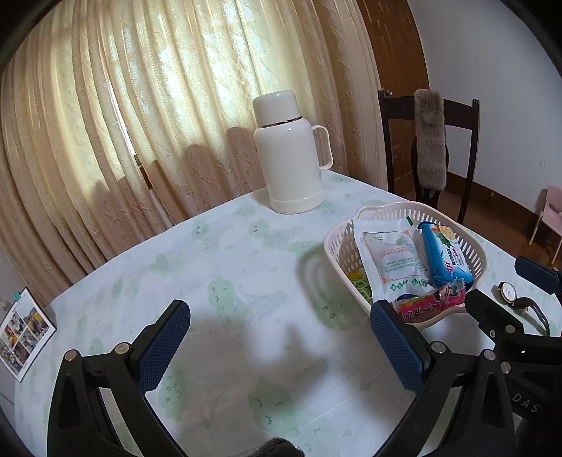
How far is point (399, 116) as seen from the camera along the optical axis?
0.621 meters

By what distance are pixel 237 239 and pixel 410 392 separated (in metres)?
0.374

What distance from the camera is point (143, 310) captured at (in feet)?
1.007

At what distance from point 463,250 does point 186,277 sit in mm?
422

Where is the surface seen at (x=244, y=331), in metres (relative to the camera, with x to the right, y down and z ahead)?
(-0.043, 0.114, 0.247)

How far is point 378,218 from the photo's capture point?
26.4 cm

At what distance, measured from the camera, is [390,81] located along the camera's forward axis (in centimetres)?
113.5

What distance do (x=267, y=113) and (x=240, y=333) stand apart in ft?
1.184

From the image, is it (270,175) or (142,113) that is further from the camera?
(142,113)

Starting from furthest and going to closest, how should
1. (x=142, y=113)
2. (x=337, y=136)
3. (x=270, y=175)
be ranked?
1. (x=337, y=136)
2. (x=142, y=113)
3. (x=270, y=175)

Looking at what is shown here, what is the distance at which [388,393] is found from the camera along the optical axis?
145 millimetres

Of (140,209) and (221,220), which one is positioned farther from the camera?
(140,209)

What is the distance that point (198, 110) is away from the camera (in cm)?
70.8

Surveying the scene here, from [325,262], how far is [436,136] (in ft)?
2.097

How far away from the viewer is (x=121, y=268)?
0.415 m

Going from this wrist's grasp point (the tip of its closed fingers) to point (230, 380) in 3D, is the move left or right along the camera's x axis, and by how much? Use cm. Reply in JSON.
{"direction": "left", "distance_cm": 5.3}

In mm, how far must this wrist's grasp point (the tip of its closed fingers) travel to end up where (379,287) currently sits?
97

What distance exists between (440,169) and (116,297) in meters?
1.014

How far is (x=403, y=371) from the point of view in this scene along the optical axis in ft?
0.210

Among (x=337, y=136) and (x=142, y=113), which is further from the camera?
(x=337, y=136)

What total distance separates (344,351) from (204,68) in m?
0.996

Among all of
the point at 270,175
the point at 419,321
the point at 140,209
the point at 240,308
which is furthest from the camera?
the point at 140,209

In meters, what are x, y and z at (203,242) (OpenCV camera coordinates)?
(-0.161, 0.009, 0.435)

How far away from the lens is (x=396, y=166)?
1517mm

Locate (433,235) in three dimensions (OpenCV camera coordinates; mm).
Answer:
(164, -4, 189)

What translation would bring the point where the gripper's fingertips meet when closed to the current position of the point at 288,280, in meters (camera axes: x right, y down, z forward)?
(0.012, 0.025, 0.170)

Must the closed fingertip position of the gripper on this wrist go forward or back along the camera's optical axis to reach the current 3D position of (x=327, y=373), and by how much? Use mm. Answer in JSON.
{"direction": "forward", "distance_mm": 51}
